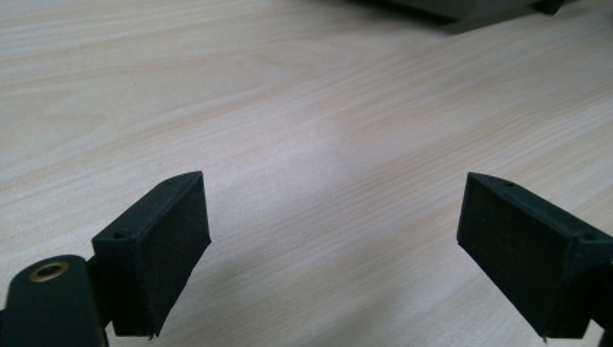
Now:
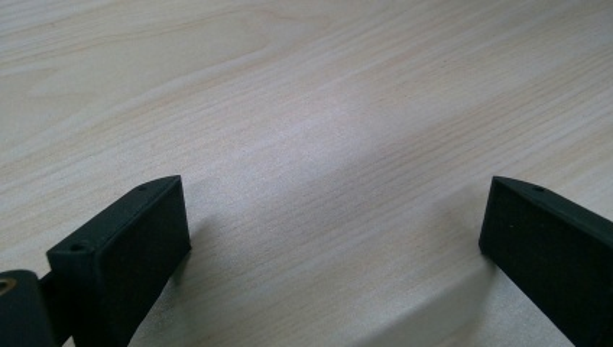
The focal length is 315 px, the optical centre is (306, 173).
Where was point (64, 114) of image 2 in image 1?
[77, 133]
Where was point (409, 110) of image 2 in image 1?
[375, 146]
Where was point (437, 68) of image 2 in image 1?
[397, 114]
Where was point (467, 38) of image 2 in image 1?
[421, 91]
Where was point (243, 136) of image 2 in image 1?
[239, 160]
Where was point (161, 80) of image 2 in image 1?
[167, 108]
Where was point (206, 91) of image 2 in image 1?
[206, 121]
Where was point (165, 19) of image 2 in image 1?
[170, 56]
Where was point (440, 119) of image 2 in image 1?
[398, 154]
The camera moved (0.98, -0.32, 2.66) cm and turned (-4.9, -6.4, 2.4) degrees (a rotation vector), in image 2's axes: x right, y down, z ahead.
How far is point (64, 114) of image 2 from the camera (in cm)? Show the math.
Match in image 1: (77, 133)
Lens distortion: small
Corrected for the turn = (77, 133) rotated by (4.9, 6.4, -2.4) degrees = (123, 117)
Disparity in x = 123 − 64 = 59 px
Pixels from centre = 123 − 306 = -183 px
Depth = (focal length × move right − pixels from centre × move ahead) / disparity = (315 × 0.98 − (-183) × 2.66) / 59 = (308.7 − (-486.78)) / 59 = 795.48 / 59 = 13.5 cm
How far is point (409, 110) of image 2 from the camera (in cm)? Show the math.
Match in image 1: (375, 146)
Lens distortion: small
Corrected for the turn = (375, 146) rotated by (4.9, 6.4, -2.4) degrees = (412, 114)
Disparity in y = 114 − 110 = 4 px, too small to triangulate
Estimated depth ≈ 13.9 cm
